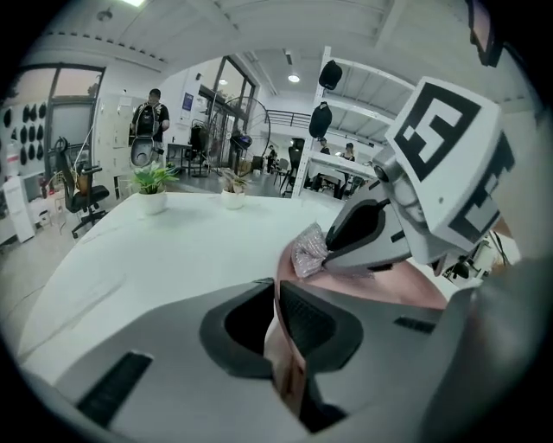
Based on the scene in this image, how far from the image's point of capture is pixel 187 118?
2.415 m

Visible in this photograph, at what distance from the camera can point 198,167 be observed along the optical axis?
125.99 inches

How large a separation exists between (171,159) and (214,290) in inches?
144.17

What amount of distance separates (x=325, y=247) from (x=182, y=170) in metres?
3.945

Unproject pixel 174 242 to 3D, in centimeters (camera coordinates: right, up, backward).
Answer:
(-14.8, -3.5, -16.0)

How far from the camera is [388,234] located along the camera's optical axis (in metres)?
0.090

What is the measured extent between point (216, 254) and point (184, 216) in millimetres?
131

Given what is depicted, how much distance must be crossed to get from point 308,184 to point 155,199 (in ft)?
6.569

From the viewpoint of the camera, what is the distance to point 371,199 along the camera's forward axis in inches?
4.62

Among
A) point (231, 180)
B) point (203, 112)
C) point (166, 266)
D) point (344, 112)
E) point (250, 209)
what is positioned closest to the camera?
point (166, 266)

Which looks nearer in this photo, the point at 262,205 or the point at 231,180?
the point at 231,180

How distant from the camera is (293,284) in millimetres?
100

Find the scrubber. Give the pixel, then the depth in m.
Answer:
(308,252), 0.157 m

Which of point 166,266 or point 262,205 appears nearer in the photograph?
point 166,266

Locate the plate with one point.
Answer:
(379, 290)

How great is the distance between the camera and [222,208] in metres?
0.307

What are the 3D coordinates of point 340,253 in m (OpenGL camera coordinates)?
(0.071, -0.038, -0.132)

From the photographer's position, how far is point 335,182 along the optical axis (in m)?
2.058

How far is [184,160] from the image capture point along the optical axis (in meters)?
2.821
